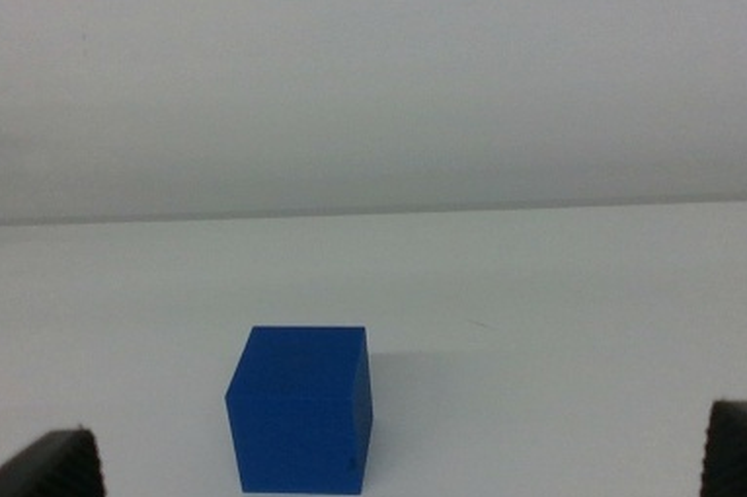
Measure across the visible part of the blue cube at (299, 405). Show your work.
Actual span ~ 6.8 cm
Opposite edges: (297, 491), (301, 327)
Apparent span = sqrt((301 - 297)**2 + (491 - 327)**2) = 164 px
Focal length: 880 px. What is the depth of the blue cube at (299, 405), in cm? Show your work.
Distance from the camera = focal length * actual span / apparent span = 880 * 6.8 / 164 = 36.5 cm
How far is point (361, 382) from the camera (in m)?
0.371
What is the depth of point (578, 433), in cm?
39.3
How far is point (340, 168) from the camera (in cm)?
65.1
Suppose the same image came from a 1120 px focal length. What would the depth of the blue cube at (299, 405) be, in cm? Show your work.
Distance from the camera = focal length * actual span / apparent span = 1120 * 6.8 / 164 = 46.4 cm
